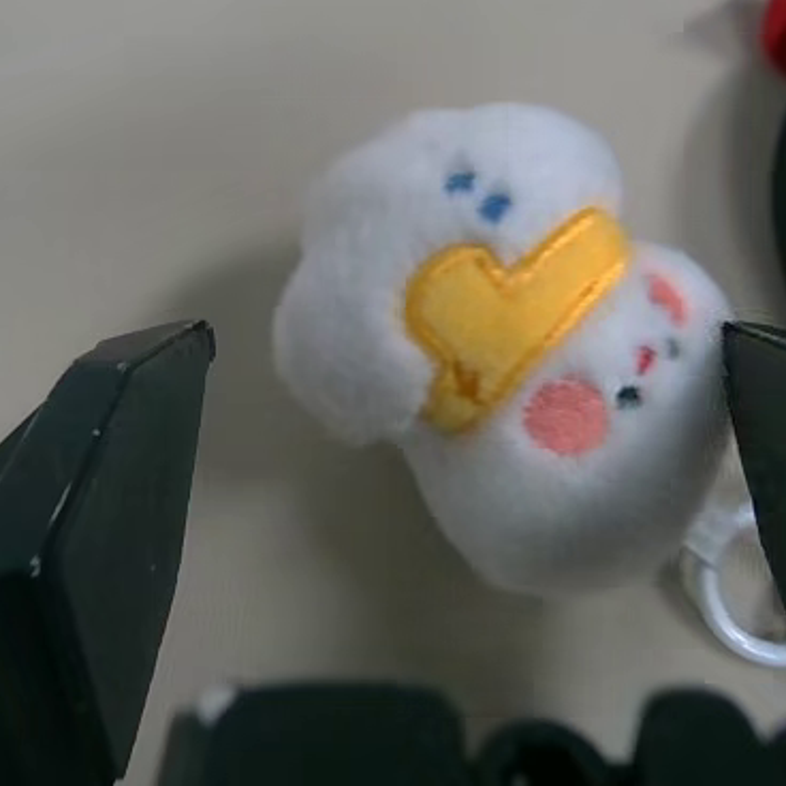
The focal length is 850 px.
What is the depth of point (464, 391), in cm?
9.8
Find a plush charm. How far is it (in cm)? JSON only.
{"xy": [502, 334], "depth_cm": 9.8}
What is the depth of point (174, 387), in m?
0.09
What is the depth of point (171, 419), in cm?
9.2
